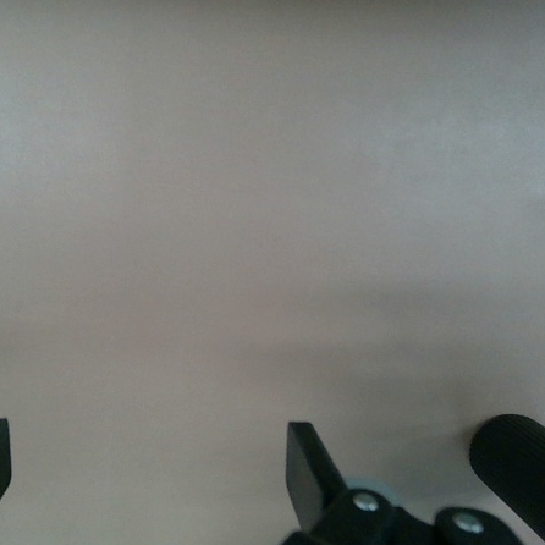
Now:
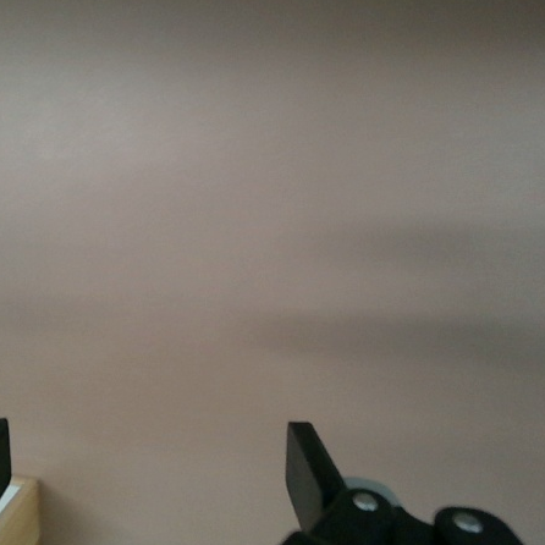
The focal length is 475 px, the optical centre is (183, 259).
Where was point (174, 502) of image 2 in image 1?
[17, 393]
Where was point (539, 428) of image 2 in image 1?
[304, 303]
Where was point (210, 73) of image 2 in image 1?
[38, 13]
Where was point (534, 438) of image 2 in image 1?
[301, 311]
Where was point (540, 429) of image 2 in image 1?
[305, 304]
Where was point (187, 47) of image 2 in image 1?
out of view
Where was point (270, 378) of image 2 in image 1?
[95, 272]
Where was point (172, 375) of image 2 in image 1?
[12, 275]
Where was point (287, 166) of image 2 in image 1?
[102, 91]
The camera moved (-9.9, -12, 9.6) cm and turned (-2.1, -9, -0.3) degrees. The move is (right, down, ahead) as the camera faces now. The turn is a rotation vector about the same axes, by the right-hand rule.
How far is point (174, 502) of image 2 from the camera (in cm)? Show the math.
Match in image 1: (17, 393)
Lens distortion: small
Without the rotation = (17, 393) rotated by (2.1, 9, 0.3) degrees = (98, 369)
Disparity in y = 369 − 502 = -133 px
Pixels from centre = 369 − 259 = 110 px
Depth = (focal length × move down − pixels from centre × move ahead) ÷ disparity = (475 × (-12) − 110 × 9.6) ÷ (-133) = (-5700 − 1056) ÷ (-133) = -6756 ÷ (-133) = 50.8 cm
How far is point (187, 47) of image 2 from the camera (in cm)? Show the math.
Match in image 1: out of view, so can't triangulate
Depth by eye ≈ 41.9 cm
